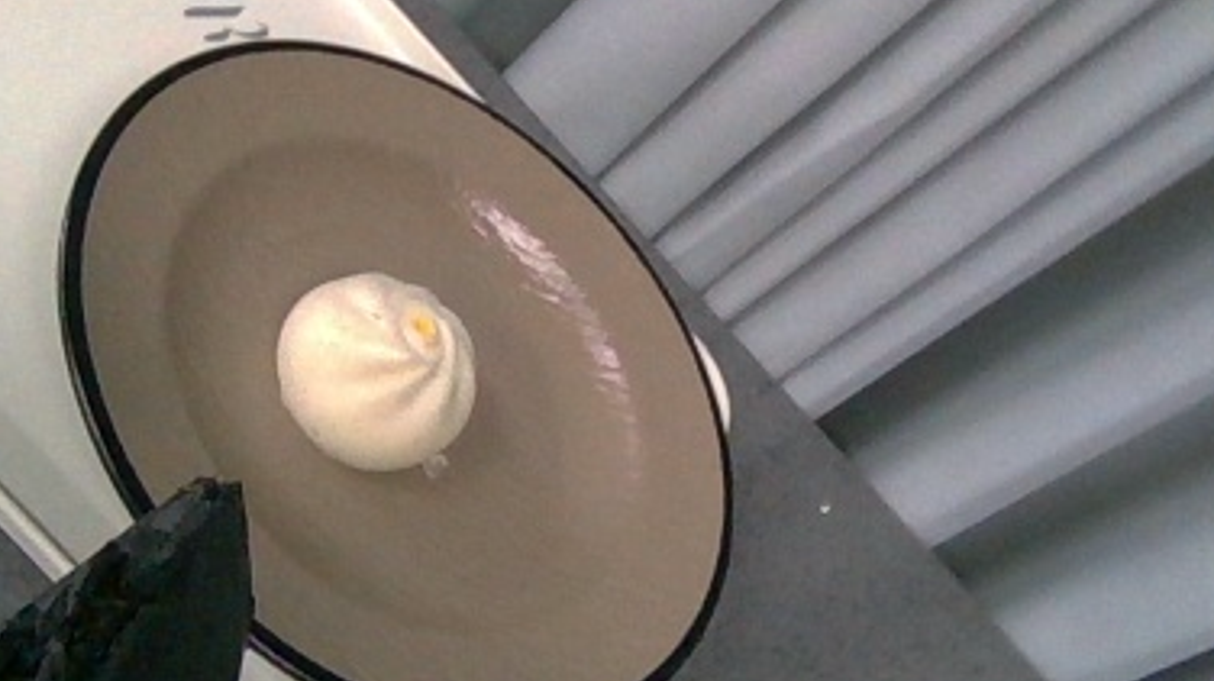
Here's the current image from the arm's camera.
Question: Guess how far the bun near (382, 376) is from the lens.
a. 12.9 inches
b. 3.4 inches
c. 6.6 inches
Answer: a

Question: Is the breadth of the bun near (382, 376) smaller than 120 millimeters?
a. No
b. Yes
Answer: b

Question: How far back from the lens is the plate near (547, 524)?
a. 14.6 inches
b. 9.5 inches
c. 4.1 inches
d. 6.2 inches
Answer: a

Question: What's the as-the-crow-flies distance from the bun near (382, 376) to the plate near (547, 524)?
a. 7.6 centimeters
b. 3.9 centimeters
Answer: a

